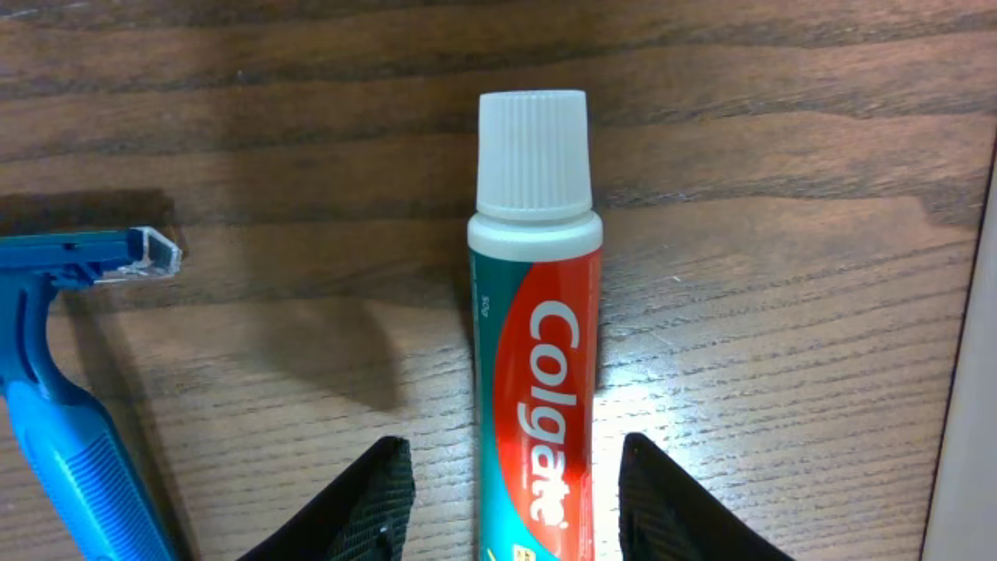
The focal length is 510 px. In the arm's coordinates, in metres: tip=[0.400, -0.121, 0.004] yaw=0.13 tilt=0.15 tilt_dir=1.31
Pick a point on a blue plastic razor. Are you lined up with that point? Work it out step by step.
Blue plastic razor: at (59, 419)
Spot straight below the gripper: (498, 459)
Error right in the picture ≈ -0.074 m
Error up in the picture ≈ 0.013 m
Picture right, in the arm's axes = (cos(yaw), sin(yaw)) = (cos(0.13), sin(0.13)) = (0.992, 0.130)
Picture up, in the arm's axes = (-sin(yaw), cos(yaw)) = (-0.130, 0.992)
Move = error right · picture right + error up · picture up = -0.074 · (0.992, 0.130) + 0.013 · (-0.130, 0.992) = (-0.075, 0.003) m
Target = tip + move = (0.400, -0.121) + (-0.075, 0.003) = (0.325, -0.118) m
Length of the move = √((-0.075)² + 0.003²) = 0.075 m
Lined up (within 0.02 m)? 0.075 ≥ 0.02, so no
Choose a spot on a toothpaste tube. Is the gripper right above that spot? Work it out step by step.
Toothpaste tube: at (535, 228)
Spot straight below the gripper: (498, 459)
Error right in the picture ≈ 0.005 m
Error up in the picture ≈ 0.047 m
Picture right, in the arm's axes = (cos(yaw), sin(yaw)) = (cos(0.13), sin(0.13)) = (0.992, 0.130)
Picture up, in the arm's axes = (-sin(yaw), cos(yaw)) = (-0.130, 0.992)
Move = error right · picture right + error up · picture up = 0.005 · (0.992, 0.130) + 0.047 · (-0.130, 0.992) = (-0.001, 0.047) m
Target = tip + move = (0.400, -0.121) + (-0.001, 0.047) = (0.399, -0.074) m
Length of the move = √((-0.001)² + 0.047²) = 0.047 m
Lined up (within 0.02 m)? 0.047 ≥ 0.02, so no
